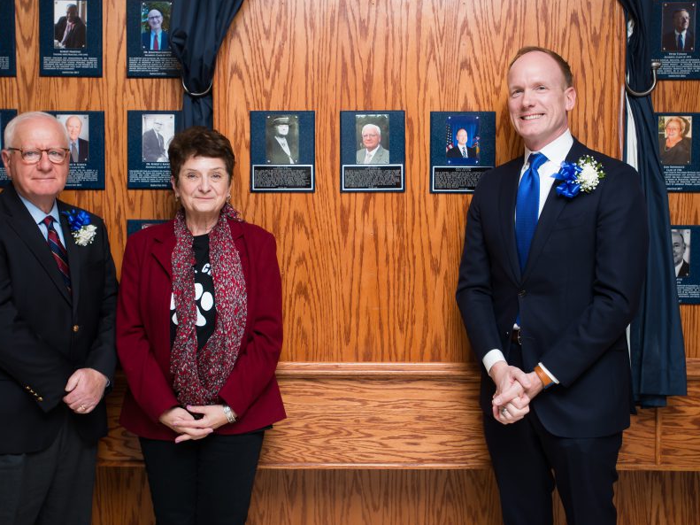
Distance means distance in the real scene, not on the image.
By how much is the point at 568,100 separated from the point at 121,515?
2.49 m

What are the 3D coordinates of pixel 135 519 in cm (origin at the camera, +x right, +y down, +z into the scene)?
(-94, 113, 276)

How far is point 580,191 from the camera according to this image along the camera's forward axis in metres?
2.11

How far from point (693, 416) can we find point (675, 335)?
1.28 ft

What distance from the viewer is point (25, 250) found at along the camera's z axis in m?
2.02

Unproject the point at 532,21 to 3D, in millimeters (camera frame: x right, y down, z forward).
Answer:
(737, -975, 2601)

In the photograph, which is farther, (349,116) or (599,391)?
(349,116)

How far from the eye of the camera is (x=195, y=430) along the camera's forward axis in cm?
203

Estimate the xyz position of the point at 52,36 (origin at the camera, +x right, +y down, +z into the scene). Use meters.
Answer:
(-1.23, -0.93, 2.60)

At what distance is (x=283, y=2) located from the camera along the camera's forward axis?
8.50ft

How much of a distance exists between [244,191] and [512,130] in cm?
113

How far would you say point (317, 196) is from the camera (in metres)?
2.63

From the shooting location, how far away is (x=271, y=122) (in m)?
2.60

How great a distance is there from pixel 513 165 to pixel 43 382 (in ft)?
5.77

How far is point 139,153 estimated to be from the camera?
2629 mm

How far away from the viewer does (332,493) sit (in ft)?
9.22

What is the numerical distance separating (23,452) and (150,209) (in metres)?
1.07

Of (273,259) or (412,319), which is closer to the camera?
(273,259)

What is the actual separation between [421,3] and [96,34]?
1344mm

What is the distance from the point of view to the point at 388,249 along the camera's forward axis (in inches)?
104

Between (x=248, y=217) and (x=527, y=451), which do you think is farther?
(x=248, y=217)
